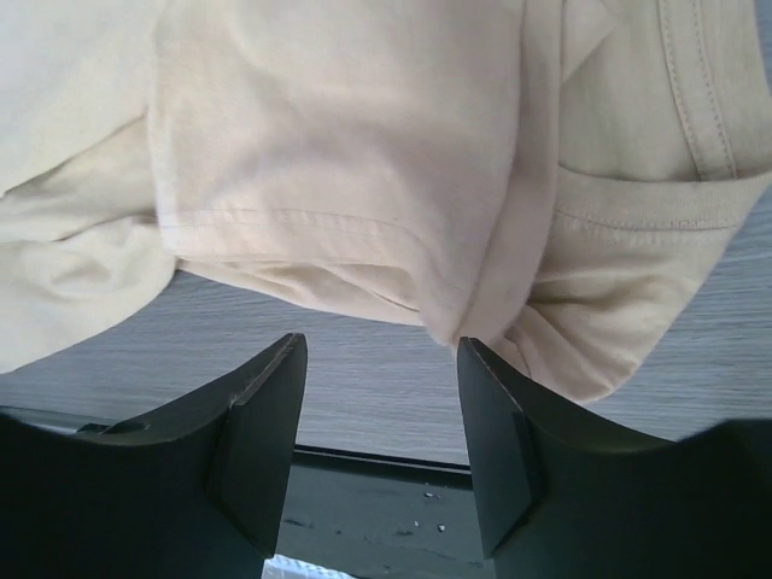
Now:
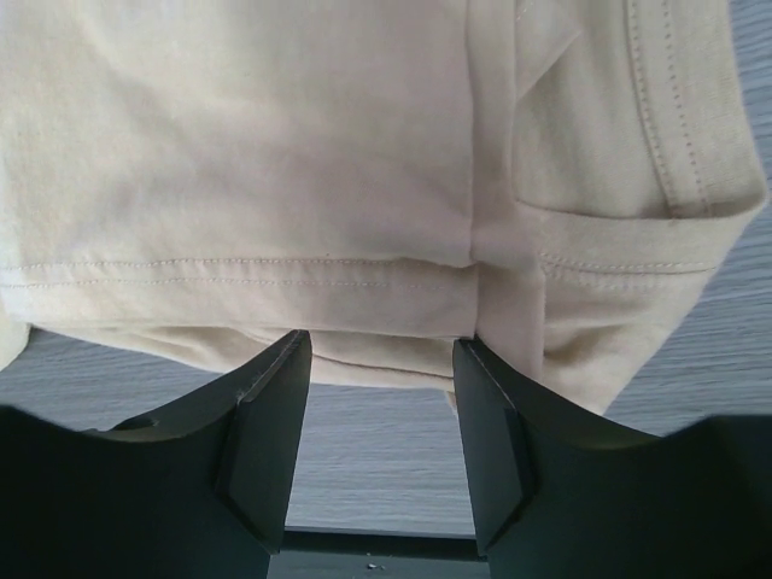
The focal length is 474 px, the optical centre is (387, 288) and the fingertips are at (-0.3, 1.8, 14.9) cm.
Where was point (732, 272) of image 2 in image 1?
[762, 233]
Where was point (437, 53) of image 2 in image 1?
[496, 42]
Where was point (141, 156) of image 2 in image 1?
[265, 130]
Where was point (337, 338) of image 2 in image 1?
[405, 286]
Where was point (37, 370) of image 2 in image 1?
[174, 305]
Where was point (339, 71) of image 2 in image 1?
[416, 63]
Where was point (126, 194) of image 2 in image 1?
[253, 159]
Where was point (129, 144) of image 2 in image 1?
[258, 120]
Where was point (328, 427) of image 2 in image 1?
[398, 364]
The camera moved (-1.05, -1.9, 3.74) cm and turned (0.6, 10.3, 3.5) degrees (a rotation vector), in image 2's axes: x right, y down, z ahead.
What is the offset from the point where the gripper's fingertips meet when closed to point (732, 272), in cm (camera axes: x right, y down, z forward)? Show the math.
Same point in image 1: (762, 233)
Lens distortion: small
Corrected for the turn = (762, 233) rotated by (-0.6, -10.3, -3.5) degrees = (636, 226)
Disparity in x = 636 - 732 = -96 px
Pixels from centre = 636 - 387 = 249 px
Depth = (focal length × move right - pixels from centre × move ahead) / disparity = (474 × (-1.05) - 249 × 3.74) / (-96) = (-497.7 - 931.26) / (-96) = -1428.96 / (-96) = 14.9 cm
Right of the camera ≈ 11.0 cm
Down from the camera ≈ -0.5 cm
From the fingertips = (right, down, depth) - fingertips = (11.0, -0.5, 14.9) - (-0.3, 1.8, 14.9) = (11.3, -2.3, 0.0) cm
Would closing now pinch that exact spot? no
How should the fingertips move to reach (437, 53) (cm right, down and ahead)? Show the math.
Same point in image 1: (496, 42)
Lens distortion: small
Corrected for the turn = (496, 42) rotated by (-0.6, -10.3, -3.5) degrees = (394, 50)
Disparity in x = 394 - 437 = -43 px
Pixels from centre = 394 - 387 = 7 px
Depth = (focal length × move right - pixels from centre × move ahead) / disparity = (474 × (-1.05) - 7 × 3.74) / (-43) = (-497.7 - 26.18) / (-43) = -523.88 / (-43) = 12.2 cm
Right of the camera = (x - centre x) × depth / focal length = (437 - 387) × 12.2 / 474 = 1.3 cm
Down from the camera = (y - centre y) × depth / focal length = (53 - 288) × 12.2 / 474 = -6.0 cm
From the fingertips = (right, down, depth) - fingertips = (1.3, -6.0, 12.2) - (-0.3, 1.8, 14.9) = (1.6, -7.8, -2.7) cm
Would closing now pinch that exact spot? no
